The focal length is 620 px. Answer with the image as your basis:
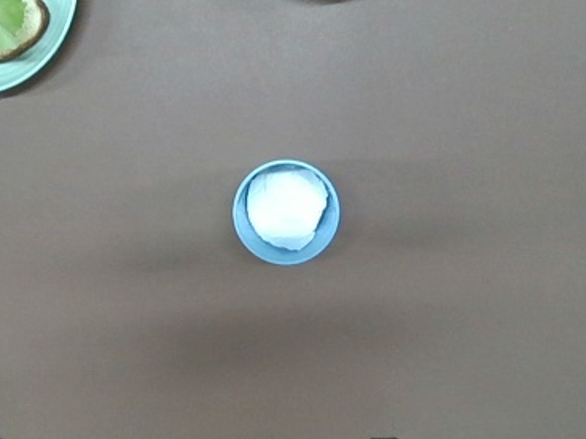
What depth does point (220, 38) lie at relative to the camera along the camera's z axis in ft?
1.730

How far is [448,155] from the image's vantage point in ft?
1.812

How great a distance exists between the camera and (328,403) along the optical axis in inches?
23.32

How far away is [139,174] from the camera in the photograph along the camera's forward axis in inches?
21.52

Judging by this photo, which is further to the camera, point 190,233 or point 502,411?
point 502,411

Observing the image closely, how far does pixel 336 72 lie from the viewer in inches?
21.12

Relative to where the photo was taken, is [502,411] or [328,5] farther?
[502,411]

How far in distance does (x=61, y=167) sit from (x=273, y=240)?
0.678 feet

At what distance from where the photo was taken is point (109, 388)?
1.915ft

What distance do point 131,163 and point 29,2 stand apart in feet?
0.526

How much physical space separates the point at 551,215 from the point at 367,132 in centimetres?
17.8

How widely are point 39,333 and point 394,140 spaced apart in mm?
377

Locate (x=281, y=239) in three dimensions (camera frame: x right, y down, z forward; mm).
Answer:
(-11, 16, 511)

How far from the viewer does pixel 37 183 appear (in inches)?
21.46

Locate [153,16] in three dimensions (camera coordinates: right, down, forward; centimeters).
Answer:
(-12.0, -17.5, 52.2)

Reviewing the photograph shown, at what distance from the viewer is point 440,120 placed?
54.7cm

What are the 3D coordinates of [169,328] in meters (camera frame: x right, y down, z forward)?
(-0.117, 0.103, 0.574)

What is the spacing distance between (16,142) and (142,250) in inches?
5.94

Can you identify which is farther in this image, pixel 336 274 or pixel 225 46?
pixel 336 274

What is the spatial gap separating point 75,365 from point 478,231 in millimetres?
396

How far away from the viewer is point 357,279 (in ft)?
1.872
